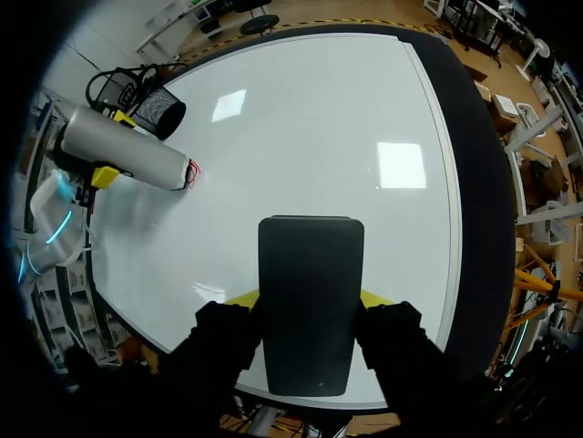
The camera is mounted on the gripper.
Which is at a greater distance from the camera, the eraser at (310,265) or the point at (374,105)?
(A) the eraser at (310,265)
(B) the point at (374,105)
(B)

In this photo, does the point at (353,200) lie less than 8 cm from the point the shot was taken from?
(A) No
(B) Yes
(A)

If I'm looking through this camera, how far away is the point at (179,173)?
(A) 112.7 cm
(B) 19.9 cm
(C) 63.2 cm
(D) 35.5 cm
(B)

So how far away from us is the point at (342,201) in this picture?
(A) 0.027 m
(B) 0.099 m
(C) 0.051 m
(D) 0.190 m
(D)

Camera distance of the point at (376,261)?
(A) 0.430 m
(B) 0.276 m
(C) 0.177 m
(C)

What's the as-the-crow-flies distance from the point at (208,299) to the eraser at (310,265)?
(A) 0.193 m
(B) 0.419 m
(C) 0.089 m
(A)

